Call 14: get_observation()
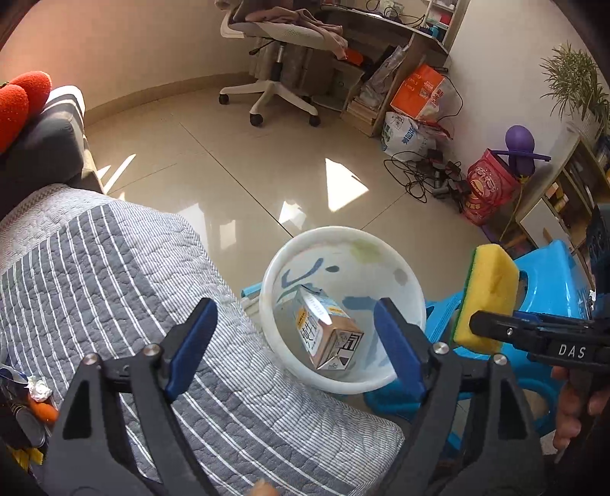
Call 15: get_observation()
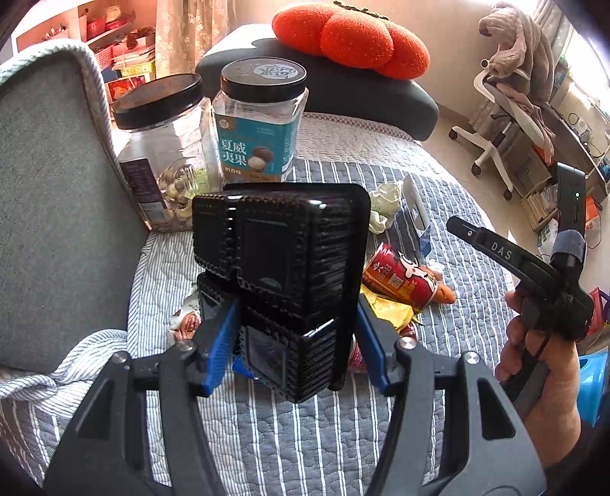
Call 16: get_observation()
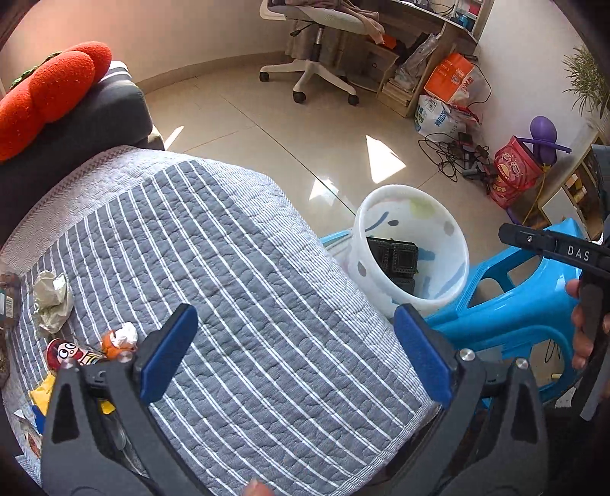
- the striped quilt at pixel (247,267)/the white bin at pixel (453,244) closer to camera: the striped quilt
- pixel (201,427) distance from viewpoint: 17 cm
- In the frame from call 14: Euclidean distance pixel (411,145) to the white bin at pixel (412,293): 108 cm
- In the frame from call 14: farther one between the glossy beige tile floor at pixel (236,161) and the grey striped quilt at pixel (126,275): the glossy beige tile floor
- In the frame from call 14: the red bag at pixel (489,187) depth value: 82 cm
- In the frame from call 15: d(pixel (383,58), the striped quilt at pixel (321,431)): 55 cm
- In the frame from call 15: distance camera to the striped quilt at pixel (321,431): 18 cm
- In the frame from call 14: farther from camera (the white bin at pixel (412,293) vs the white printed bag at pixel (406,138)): the white printed bag
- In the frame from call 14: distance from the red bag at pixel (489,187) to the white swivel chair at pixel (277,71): 123 cm
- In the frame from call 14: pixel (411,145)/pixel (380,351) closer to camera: pixel (380,351)
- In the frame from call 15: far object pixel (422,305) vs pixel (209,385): pixel (422,305)
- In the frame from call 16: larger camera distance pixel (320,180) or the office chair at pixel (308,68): the office chair at pixel (308,68)
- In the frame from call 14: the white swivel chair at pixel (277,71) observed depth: 101 cm
